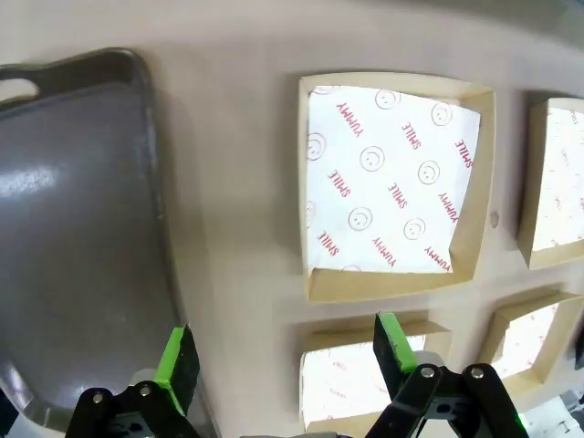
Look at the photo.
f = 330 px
From the camera, how far is pixel (356,419) in millimeters?
The depth of pixel (356,419) is 310 mm.
How far is the paper-lined box at (392,182) from me, looking through this camera in millimeters?
The image puts the paper-lined box at (392,182) at a depth of 226 mm.
How far is pixel (566,291) from where the picture was taken in millimeters?
Seen from the camera, pixel (566,291) lies at a depth of 284 mm.
Give me the depth of pixel (195,370). Use millimeters.
Seen from the camera, pixel (195,370) lies at a depth of 123 mm.
